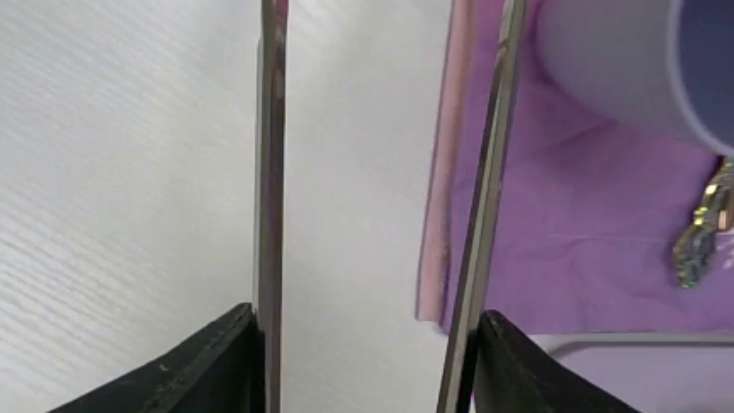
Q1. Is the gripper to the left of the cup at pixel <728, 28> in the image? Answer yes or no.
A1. yes

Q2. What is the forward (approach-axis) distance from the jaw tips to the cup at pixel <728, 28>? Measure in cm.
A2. 13.5cm

